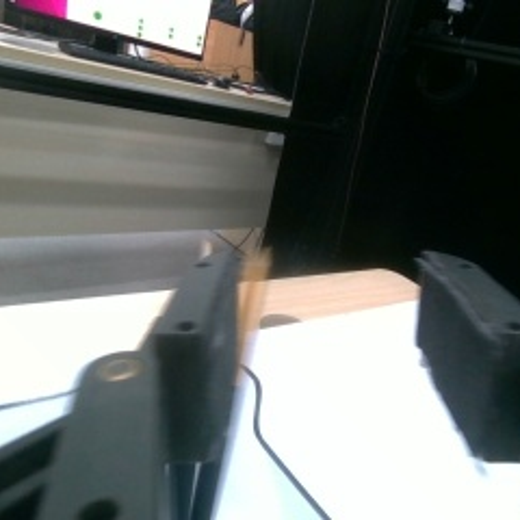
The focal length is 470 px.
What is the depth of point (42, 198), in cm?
134.2
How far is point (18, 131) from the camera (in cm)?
122.3
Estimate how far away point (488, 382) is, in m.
0.071
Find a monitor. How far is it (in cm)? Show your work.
Location: (157, 24)
Endpoints: (29, 29), (206, 29)
Apparent size = 206 - 29 = 177 px
Physical size ≈ 58.0 cm
Depth = focal length · physical size / apparent size = 470 · 58.0 / 177 = 154.0 cm
